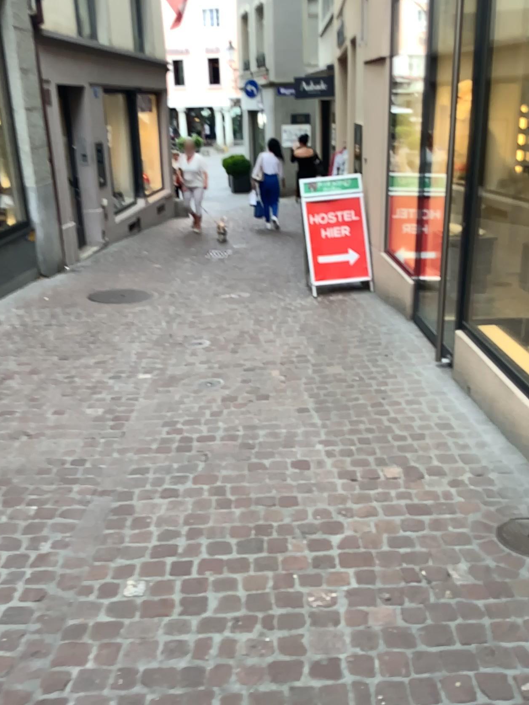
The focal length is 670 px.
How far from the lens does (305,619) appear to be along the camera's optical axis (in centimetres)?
221

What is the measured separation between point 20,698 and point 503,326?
2924 millimetres

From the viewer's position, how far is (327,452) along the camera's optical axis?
339cm

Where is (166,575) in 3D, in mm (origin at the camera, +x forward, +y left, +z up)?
(2485, 360, -816)

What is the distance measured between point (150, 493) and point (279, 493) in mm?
591

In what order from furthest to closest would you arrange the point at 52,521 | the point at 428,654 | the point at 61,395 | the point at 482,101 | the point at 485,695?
the point at 61,395, the point at 482,101, the point at 52,521, the point at 428,654, the point at 485,695

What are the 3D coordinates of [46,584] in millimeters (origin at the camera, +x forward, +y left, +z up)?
(2464, 789, -839)

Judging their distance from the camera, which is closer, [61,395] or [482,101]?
[482,101]

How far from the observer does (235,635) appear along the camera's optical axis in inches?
85.0

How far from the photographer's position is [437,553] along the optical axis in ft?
8.26

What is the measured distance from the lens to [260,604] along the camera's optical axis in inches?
90.4

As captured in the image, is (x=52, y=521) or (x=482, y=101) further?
(x=482, y=101)

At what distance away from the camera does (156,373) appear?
15.3 feet

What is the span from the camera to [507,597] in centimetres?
226

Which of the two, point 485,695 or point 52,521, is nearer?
point 485,695

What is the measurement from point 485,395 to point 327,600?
184 centimetres

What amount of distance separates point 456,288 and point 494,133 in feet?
3.41

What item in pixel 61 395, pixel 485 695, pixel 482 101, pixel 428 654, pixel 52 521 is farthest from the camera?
pixel 61 395

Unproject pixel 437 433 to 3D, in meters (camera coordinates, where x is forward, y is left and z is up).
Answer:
(3.53, -0.92, -0.43)

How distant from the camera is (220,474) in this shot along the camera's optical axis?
127 inches

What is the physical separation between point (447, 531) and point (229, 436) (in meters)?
1.36

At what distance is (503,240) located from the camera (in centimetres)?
388

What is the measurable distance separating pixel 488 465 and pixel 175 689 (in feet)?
6.04
